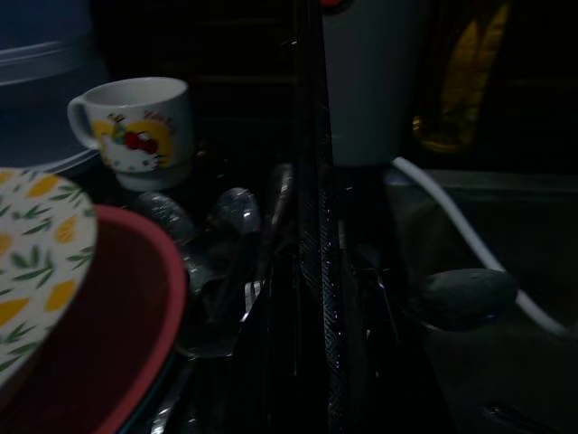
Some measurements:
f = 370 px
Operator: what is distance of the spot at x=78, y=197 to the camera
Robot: Approximately 8 in.
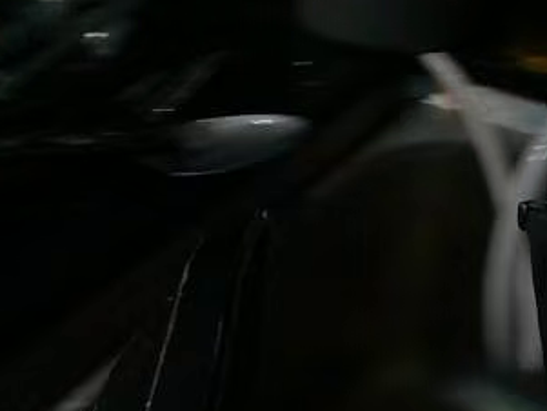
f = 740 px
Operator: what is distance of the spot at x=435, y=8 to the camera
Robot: Approximately 16 in.
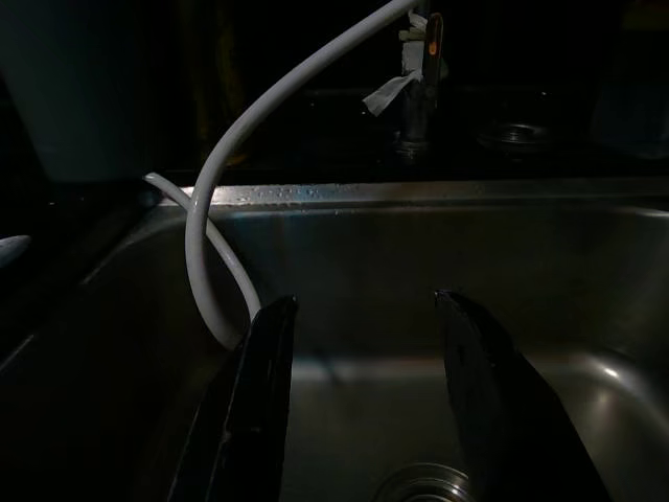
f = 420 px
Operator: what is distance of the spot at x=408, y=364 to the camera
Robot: Approximately 18 in.
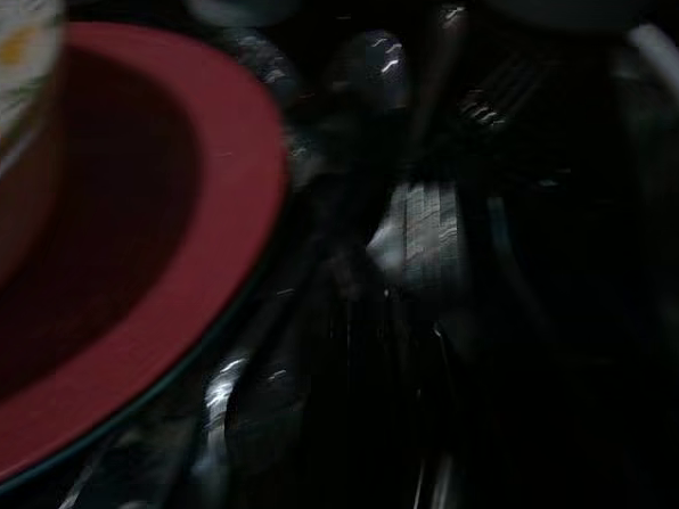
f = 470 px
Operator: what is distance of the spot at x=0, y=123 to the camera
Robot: Approximately 4 in.
